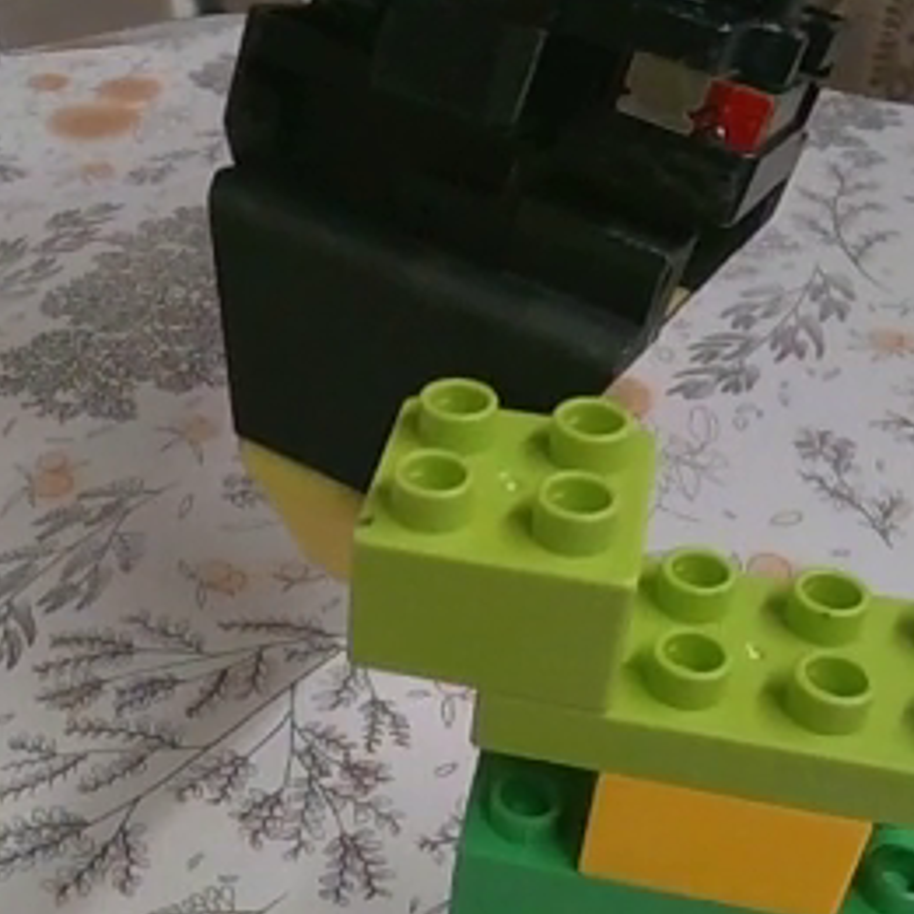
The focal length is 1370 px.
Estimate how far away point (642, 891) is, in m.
0.173
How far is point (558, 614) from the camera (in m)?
0.149
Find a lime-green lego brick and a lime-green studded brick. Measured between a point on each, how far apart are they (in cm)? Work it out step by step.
Lime-green lego brick: pixel (810, 691), depth: about 15.0 cm
Lime-green studded brick: pixel (499, 534), depth: about 15.0 cm
Gap in the image plane: about 3.9 cm
Depth gap = 15.0 - 15.0 = 0.0 cm
Distance = sqrt(gap in the image plane^2 + depth gap^2) = sqrt(3.9^2 + 0.0^2) = 3.9 cm
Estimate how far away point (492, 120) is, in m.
0.152
